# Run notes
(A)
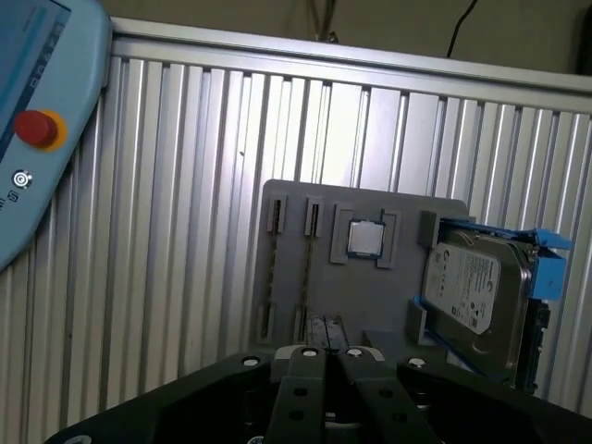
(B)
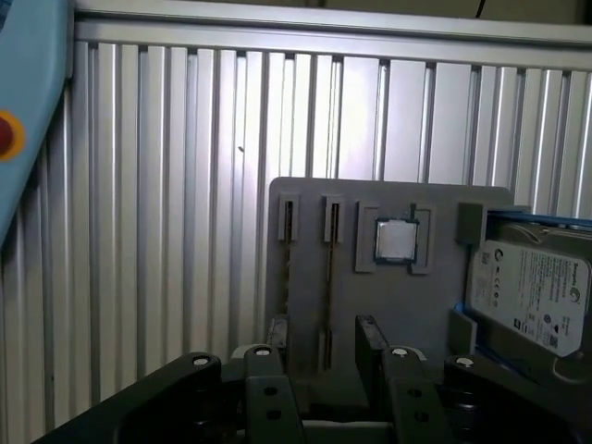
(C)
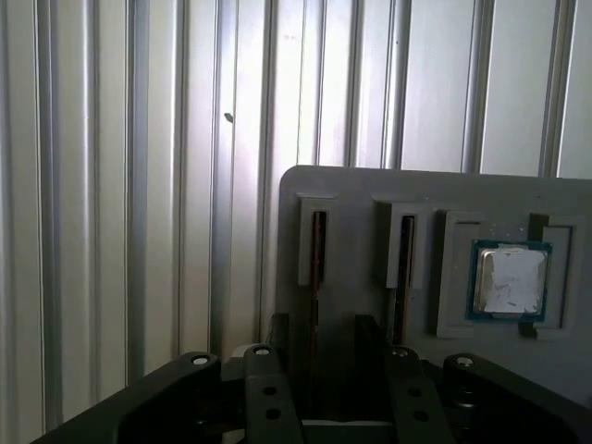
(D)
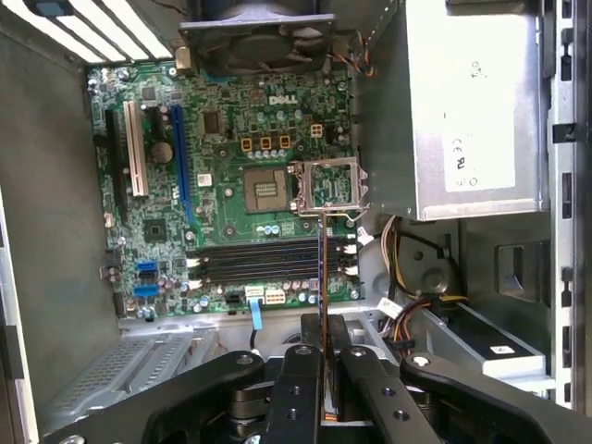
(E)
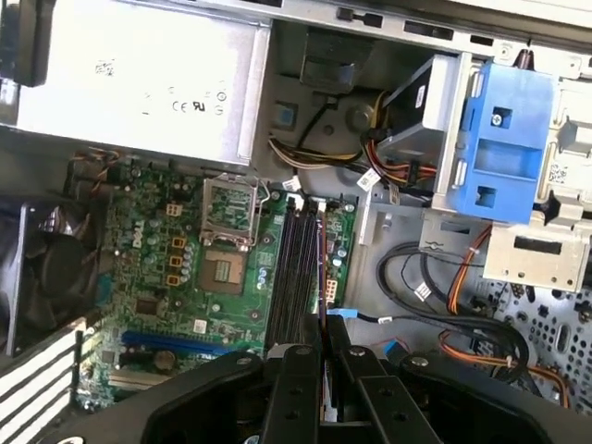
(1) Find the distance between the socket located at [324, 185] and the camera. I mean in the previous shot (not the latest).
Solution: 35.7 centimeters.
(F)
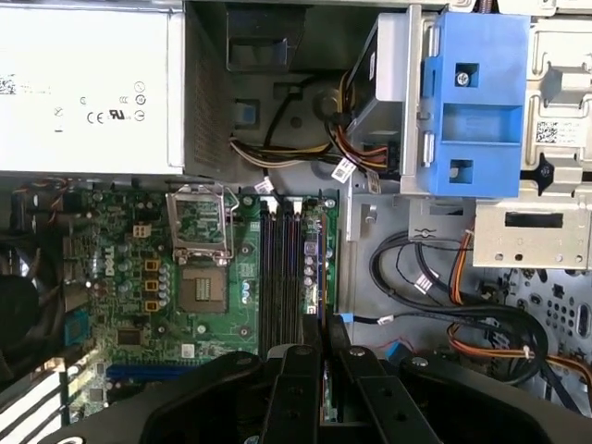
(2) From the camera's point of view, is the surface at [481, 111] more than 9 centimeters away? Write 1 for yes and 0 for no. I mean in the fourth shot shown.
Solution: 1
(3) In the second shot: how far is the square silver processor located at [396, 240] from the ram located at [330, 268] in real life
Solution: Around 5.8 centimeters, point to point.
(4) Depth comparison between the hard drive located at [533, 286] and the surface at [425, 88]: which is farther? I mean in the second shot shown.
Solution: That would be the surface at [425, 88].
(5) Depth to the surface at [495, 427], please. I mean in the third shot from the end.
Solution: Close to 8.6 centimeters.
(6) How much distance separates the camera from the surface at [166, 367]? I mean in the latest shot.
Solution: That's 33.3 centimeters.
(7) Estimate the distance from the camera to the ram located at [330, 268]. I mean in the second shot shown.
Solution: The depth is 30.4 centimeters.
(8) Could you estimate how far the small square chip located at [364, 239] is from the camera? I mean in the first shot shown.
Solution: It's 35.6 centimeters away.
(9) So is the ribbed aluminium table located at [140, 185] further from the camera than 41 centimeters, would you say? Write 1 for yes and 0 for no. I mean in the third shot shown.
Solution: 0
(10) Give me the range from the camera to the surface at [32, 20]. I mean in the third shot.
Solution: Its depth is about 16.2 centimeters.
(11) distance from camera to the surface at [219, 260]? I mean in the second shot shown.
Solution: Depth: 31.4 centimeters.
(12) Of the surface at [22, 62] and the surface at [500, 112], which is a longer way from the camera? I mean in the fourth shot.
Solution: I think the surface at [22, 62].
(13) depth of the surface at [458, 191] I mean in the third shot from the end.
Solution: Approximately 21.8 centimeters.
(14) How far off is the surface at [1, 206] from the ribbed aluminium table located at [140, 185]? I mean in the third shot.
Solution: Roughly 6.6 centimeters.
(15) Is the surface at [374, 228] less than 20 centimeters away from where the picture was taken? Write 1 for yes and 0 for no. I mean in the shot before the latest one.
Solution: 0
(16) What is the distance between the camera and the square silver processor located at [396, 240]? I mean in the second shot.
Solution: 29.7 centimeters or so.
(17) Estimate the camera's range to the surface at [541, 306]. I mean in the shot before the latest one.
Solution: Close to 29.5 centimeters.
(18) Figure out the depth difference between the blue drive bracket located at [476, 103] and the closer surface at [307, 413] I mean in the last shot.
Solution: About 8.3 centimeters further away.
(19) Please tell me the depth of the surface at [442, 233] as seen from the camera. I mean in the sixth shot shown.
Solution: 28.2 centimeters from the camera.
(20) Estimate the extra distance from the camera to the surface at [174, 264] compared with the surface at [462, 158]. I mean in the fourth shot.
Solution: Around 14.3 centimeters, I think.
